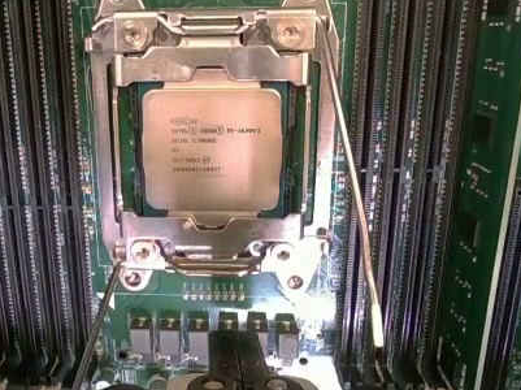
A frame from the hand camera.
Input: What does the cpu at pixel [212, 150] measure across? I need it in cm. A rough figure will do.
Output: roughly 4 cm
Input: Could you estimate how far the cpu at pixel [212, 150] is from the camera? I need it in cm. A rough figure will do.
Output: roughly 16 cm
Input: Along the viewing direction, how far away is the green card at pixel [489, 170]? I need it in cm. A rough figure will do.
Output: roughly 14 cm
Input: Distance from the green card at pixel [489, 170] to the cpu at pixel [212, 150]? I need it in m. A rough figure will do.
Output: roughly 0.08 m
